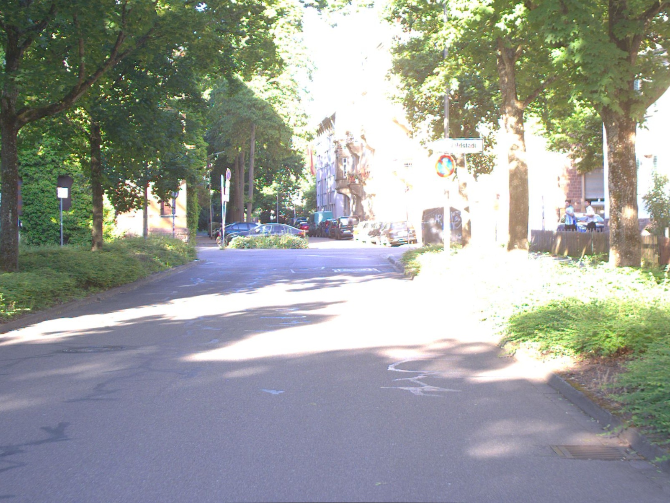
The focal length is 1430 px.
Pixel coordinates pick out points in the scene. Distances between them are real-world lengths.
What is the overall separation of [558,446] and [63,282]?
17.3 meters

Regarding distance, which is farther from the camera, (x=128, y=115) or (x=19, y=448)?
(x=128, y=115)

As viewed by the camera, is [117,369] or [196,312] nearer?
[117,369]

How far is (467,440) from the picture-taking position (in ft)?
33.6

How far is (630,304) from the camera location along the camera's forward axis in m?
14.1

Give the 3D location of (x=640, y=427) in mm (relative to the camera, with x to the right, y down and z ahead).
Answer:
(2146, 1229, 10079)

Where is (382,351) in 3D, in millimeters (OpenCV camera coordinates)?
(571, 1188, 17201)

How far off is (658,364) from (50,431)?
5282 millimetres

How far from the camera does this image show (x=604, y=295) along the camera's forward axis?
16.5 m

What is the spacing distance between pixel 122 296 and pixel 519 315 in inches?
588

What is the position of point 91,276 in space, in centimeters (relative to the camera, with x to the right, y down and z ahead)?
(-499, 52, 2947)

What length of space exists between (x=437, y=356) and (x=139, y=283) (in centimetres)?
1928

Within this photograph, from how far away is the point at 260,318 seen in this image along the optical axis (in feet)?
75.7

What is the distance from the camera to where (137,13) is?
89.8 feet

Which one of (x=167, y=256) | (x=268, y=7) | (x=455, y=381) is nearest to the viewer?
(x=455, y=381)

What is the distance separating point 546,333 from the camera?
16316mm

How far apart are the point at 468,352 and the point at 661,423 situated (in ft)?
22.8

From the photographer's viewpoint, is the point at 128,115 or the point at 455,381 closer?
the point at 455,381

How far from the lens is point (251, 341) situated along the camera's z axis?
1875 centimetres

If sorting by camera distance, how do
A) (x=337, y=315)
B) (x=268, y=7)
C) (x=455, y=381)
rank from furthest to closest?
(x=268, y=7), (x=337, y=315), (x=455, y=381)

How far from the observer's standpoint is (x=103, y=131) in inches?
1623

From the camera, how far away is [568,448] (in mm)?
10019

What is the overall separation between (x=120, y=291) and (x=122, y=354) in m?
14.5
